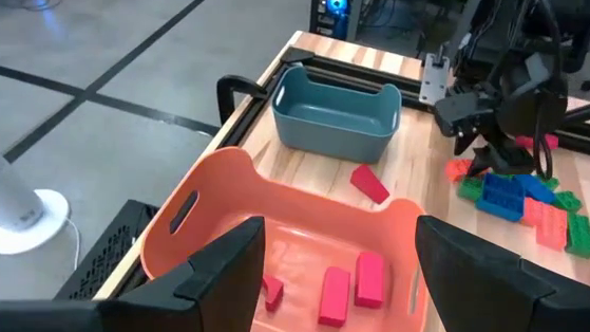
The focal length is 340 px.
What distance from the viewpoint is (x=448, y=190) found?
54.2cm

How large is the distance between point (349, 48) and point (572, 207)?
0.55m

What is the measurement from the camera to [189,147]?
5.724 ft

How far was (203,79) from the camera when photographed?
6.974 feet

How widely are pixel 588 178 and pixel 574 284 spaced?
691mm

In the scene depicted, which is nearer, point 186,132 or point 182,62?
point 186,132

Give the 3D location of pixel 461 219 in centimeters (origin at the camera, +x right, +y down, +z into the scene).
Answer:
(25.4, 8.1, 50.7)

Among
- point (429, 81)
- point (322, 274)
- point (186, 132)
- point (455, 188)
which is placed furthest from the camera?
point (186, 132)

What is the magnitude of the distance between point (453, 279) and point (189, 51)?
2491 mm

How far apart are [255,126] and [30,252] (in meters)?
1.26

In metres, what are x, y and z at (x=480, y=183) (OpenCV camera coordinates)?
(0.295, 0.028, 0.529)

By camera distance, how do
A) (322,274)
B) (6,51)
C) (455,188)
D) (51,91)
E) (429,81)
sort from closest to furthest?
(322,274), (455,188), (429,81), (51,91), (6,51)

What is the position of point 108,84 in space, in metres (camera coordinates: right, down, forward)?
(-1.098, -0.481, 2.055)

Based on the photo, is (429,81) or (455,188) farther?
(429,81)

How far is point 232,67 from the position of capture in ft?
7.32

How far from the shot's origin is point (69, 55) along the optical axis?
223.3cm

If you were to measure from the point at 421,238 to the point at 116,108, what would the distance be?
6.913 ft

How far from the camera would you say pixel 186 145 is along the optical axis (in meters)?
1.75

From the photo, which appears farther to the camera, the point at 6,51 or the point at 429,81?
the point at 6,51

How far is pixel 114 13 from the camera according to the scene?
261.2cm

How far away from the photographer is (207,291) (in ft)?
0.20

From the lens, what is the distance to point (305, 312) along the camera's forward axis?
1.332 ft

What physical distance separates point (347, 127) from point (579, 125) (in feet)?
1.48
